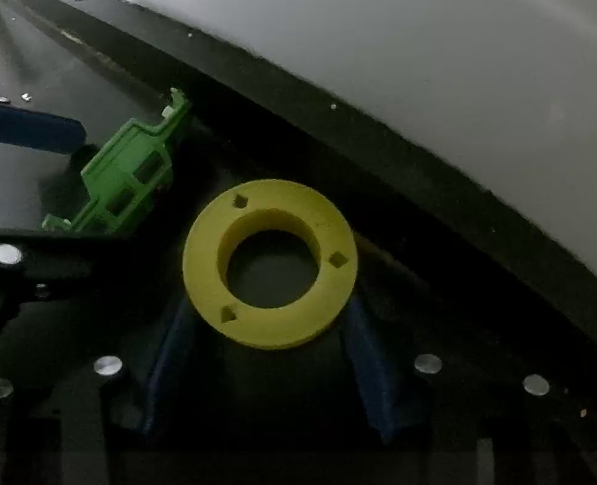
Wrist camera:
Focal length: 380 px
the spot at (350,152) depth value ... 4.8in
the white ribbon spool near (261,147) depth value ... White ribbon spool not found
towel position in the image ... Not in frame
